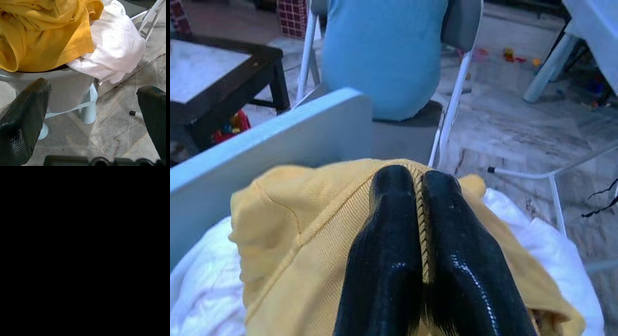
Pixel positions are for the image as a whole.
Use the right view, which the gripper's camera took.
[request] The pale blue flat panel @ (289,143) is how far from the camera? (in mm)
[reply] 329 millimeters
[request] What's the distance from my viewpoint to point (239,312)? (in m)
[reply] 0.21 meters
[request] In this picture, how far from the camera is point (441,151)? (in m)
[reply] 0.79 meters
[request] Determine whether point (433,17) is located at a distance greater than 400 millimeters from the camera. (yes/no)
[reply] yes
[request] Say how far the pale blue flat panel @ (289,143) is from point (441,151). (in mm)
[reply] 520 millimeters
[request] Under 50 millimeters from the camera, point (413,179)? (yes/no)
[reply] no
